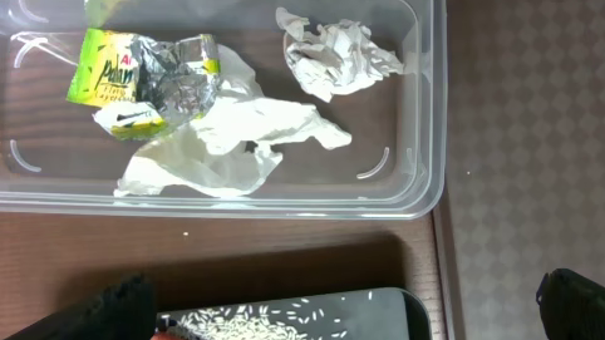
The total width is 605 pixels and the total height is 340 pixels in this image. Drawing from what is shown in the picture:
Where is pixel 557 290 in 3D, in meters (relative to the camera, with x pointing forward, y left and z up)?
(0.083, -0.055, -0.026)

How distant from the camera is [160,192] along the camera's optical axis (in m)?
0.234

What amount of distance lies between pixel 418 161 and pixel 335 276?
0.126 meters

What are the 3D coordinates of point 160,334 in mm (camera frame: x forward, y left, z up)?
(305, 100, -116)

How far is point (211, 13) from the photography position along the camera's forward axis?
27.4cm

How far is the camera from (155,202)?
233 millimetres

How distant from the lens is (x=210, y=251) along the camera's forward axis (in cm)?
31.1

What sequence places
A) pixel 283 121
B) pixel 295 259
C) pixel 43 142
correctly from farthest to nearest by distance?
pixel 43 142 → pixel 295 259 → pixel 283 121

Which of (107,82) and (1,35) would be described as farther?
(1,35)

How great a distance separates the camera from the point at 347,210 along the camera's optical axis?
0.208 m

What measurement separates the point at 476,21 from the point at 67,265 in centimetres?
35.4

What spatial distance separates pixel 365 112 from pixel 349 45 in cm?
6.0

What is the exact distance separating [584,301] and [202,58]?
23.2 cm

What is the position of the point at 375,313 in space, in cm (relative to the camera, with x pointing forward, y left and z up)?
(29.5, -5.3, -10.3)

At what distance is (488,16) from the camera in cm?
28.3

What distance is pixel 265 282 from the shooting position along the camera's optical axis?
30.7cm

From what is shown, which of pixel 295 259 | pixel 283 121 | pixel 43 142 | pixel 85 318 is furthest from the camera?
pixel 43 142

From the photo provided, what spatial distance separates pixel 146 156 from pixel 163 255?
0.108m

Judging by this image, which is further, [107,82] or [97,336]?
[107,82]

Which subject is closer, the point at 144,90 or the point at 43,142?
the point at 144,90

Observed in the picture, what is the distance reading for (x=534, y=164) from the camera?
28.1 cm

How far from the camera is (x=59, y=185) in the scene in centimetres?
32.4

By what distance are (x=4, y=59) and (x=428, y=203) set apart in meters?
0.333
